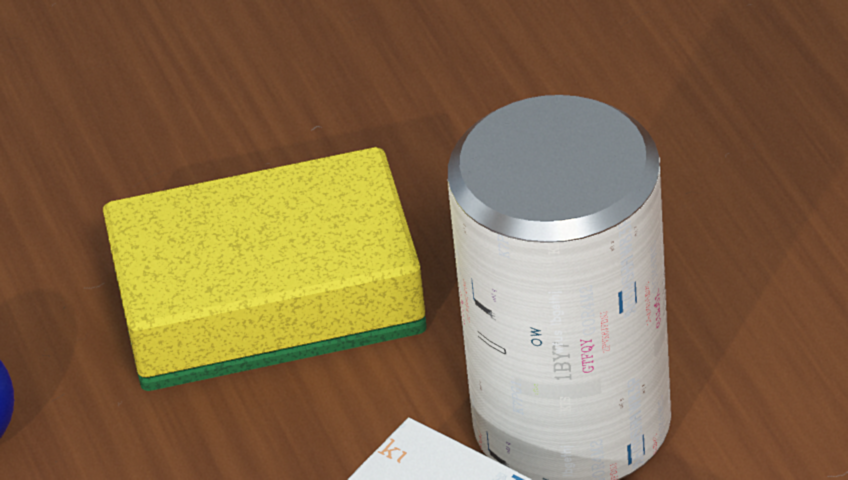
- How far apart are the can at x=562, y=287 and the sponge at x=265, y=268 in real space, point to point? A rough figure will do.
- Roughly 147 mm in a straight line.
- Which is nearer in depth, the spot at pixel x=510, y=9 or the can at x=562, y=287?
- Going with the can at x=562, y=287.
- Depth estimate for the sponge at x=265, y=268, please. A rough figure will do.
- Roughly 1172 mm.
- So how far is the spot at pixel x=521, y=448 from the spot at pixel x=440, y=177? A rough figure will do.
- That's roughly 158 mm.
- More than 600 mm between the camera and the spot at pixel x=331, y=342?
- yep
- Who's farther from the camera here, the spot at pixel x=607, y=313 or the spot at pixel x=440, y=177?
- the spot at pixel x=440, y=177
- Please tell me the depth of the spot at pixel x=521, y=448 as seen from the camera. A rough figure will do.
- The camera is 1119 mm from the spot at pixel x=521, y=448.
